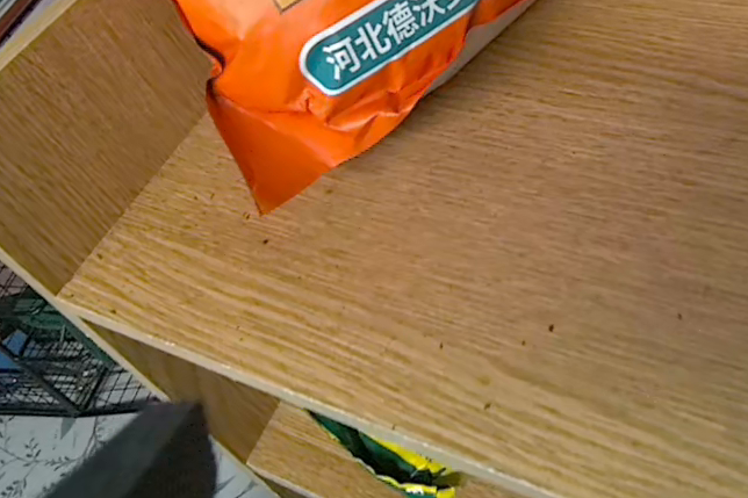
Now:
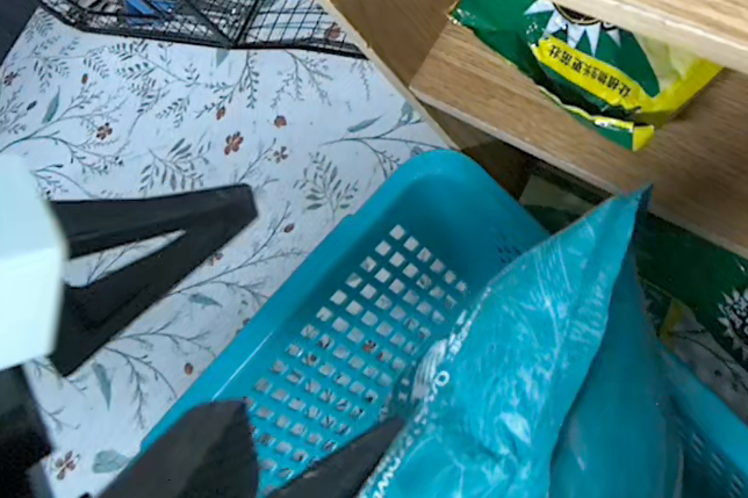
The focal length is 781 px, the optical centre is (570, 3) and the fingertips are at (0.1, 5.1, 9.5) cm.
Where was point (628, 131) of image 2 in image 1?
[432, 495]
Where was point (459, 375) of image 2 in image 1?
out of view
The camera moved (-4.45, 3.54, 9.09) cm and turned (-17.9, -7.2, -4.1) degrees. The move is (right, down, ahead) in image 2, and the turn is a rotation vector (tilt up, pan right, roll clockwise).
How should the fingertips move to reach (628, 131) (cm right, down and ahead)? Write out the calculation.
Match in image 1: (432, 495)
Lens distortion: small
With the camera's turn undone = (432, 495) rotated by (17.9, 7.2, 4.1) degrees = (521, 192)
Parallax in x = 521 - 628 = -107 px
Pixels from centre = 521 - 570 = -49 px
Depth = (focal length * move right - pixels from centre * move ahead) / parallax = (781 * (-4.45) - (-49) * 9.09) / (-107) = (-3475.45 - (-445.41)) / (-107) = -3030.04 / (-107) = 28.3 cm
Right of the camera ~ 2.1 cm
Down from the camera ~ 4.4 cm
From the fingertips = (right, down, depth) - fingertips = (2.1, 4.4, 28.3) - (0.1, 5.1, 9.5) = (2.0, -0.7, 18.8) cm
Between the fingers? no
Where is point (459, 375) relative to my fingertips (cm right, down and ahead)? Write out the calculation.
Match in image 1: out of view, so can't triangulate
Estimated depth ~ 18.3 cm
Right of the camera ~ -2.6 cm
Down from the camera ~ 8.1 cm
From the fingertips = (right, down, depth) - fingertips = (-2.6, 8.1, 18.3) - (0.1, 5.1, 9.5) = (-2.7, 3.0, 8.8) cm
Between the fingers? no
